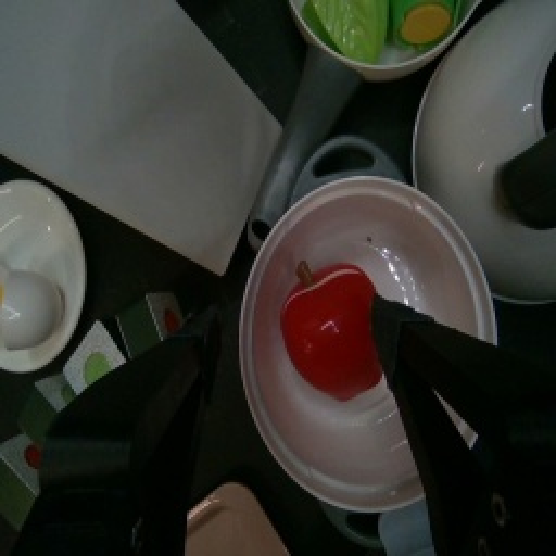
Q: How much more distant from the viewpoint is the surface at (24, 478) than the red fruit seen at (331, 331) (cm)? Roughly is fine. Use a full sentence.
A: The depth of the surface at (24, 478) exceeds that of the red fruit seen at (331, 331) by 4 centimeters.
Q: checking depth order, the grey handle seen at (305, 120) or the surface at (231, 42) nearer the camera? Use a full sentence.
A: The grey handle seen at (305, 120) and the surface at (231, 42) differ in depth, and the closer of them is the grey handle seen at (305, 120).
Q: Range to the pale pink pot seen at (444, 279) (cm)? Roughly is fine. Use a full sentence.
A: The camera sees the pale pink pot seen at (444, 279) at a depth of 18 centimeters.
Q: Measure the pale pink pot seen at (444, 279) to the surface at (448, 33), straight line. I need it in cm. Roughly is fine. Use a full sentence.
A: The straight-line distance between the pale pink pot seen at (444, 279) and the surface at (448, 33) is 10 centimeters.
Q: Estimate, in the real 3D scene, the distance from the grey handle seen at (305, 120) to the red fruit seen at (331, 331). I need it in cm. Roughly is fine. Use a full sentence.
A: Measured in 3D, the distance from the grey handle seen at (305, 120) to the red fruit seen at (331, 331) is 9 centimeters.
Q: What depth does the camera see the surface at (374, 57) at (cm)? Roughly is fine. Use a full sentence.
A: The surface at (374, 57) lies at roughly 19 centimeters from the camera.
